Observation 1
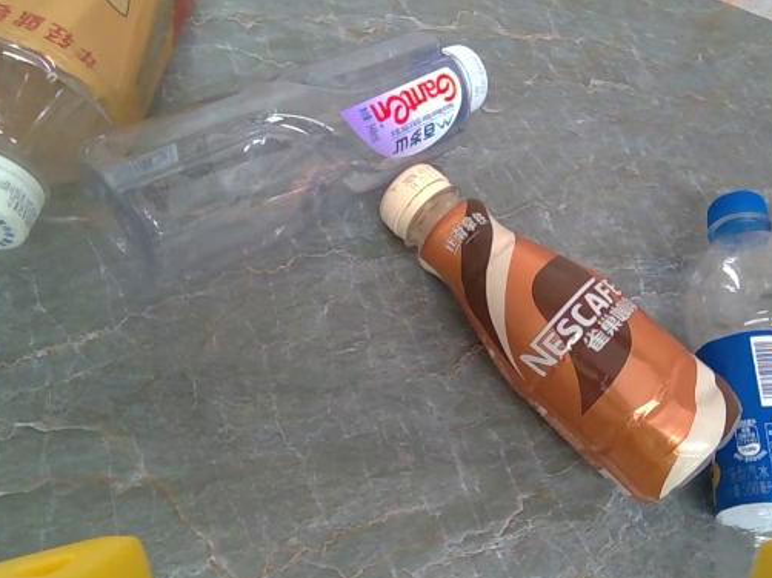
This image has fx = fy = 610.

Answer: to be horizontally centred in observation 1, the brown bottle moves left.
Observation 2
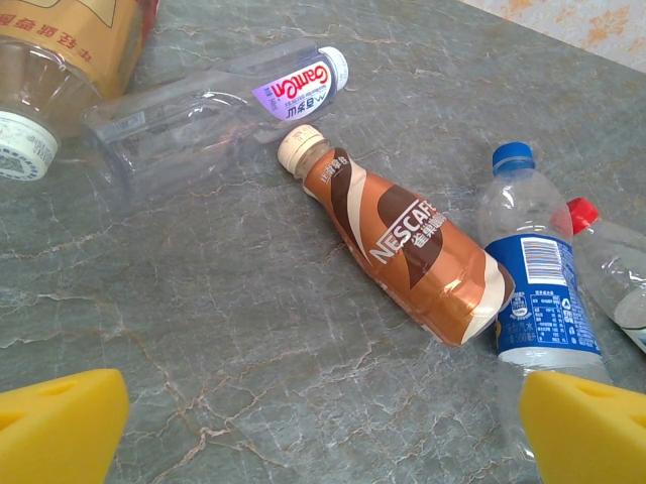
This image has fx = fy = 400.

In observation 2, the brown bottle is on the right.
